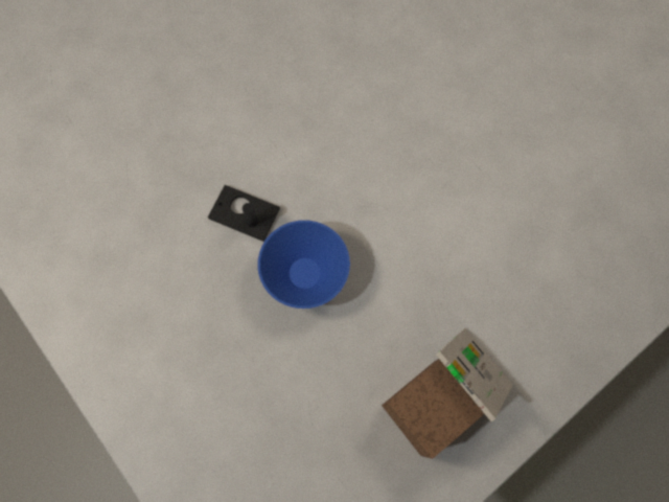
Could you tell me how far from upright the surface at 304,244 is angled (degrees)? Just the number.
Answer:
36
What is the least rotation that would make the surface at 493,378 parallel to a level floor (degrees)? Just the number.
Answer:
54
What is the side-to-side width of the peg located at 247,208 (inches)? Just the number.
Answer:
0.6
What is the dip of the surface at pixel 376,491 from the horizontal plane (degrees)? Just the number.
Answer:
0
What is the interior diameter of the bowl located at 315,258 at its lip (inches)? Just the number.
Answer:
4.1
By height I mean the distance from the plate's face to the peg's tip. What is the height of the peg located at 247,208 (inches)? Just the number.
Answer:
1.9
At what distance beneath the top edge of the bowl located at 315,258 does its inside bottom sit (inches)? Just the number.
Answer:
1.8
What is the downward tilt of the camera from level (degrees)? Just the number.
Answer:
72
